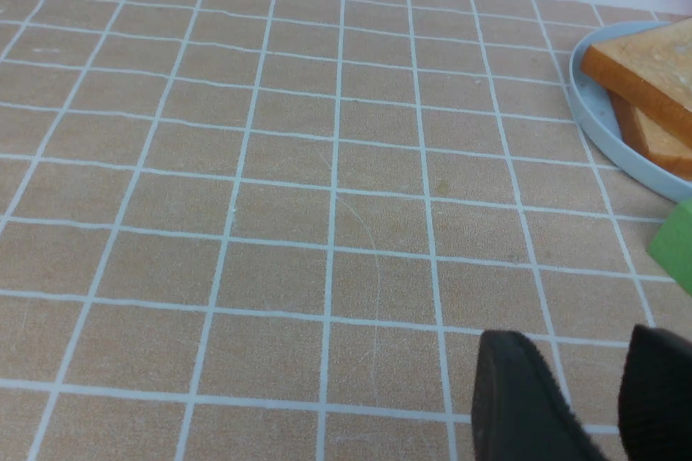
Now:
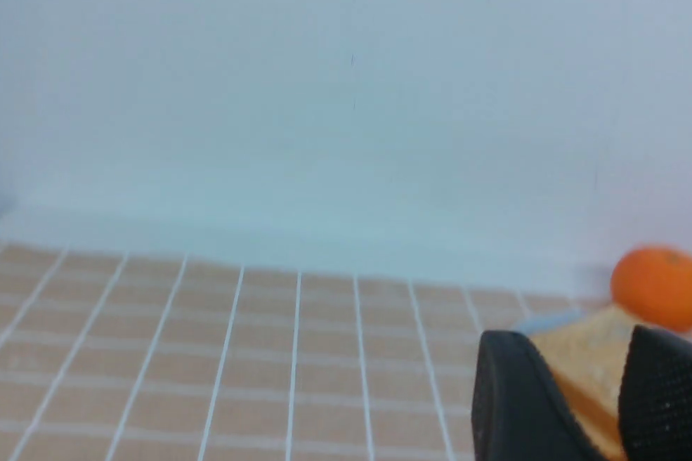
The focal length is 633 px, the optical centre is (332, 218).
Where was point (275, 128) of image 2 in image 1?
out of view
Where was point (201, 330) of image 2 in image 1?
[237, 31]
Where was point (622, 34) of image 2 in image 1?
out of view
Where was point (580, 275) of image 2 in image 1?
out of view
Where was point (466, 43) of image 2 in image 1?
out of view
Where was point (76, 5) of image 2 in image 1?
out of view
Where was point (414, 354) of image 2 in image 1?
[471, 63]
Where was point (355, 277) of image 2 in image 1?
out of view
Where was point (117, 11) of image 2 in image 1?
out of view
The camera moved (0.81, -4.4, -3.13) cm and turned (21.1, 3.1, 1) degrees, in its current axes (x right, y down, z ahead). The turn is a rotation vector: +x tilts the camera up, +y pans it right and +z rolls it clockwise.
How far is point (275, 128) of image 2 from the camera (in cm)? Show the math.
Same point in image 1: out of view, so can't triangulate
Depth ≈ 54.9 cm
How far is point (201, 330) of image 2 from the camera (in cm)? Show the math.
Same point in image 1: (237, 31)
Lens distortion: small
Without the rotation = (237, 31) rotated by (-21.1, -3.1, -1) degrees = (204, 271)
Parallax in y = 271 − 330 = -59 px
Pixels from centre = 271 − 218 = 53 px
Depth = (focal length × move down − pixels from centre × move ahead) ÷ parallax = (633 × (-4.4) − 53 × (-3.13)) ÷ (-59) = (-2785.2 − (-165.89)) ÷ (-59) = -2619.31 ÷ (-59) = 44.4 cm
